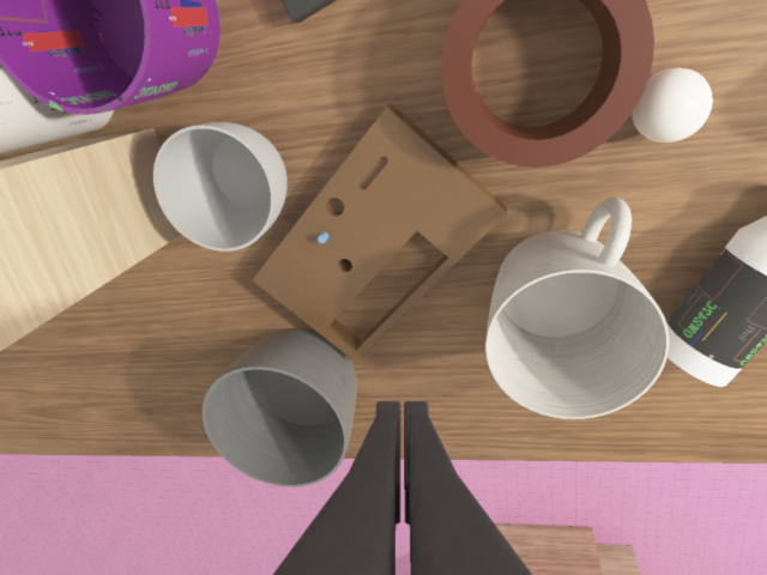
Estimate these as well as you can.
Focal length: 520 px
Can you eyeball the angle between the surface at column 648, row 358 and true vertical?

3°.

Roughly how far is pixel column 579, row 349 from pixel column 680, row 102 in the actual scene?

170 millimeters.

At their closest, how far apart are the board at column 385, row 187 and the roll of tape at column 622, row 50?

22 millimeters.

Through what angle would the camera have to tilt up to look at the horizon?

63°.

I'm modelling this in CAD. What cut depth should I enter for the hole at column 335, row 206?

7 millimeters.

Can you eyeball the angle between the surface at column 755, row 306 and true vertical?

75°.

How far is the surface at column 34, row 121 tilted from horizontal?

90°.

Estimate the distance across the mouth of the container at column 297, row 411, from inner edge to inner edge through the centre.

108 millimeters.

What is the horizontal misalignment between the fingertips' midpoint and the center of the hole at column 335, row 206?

78 millimeters.

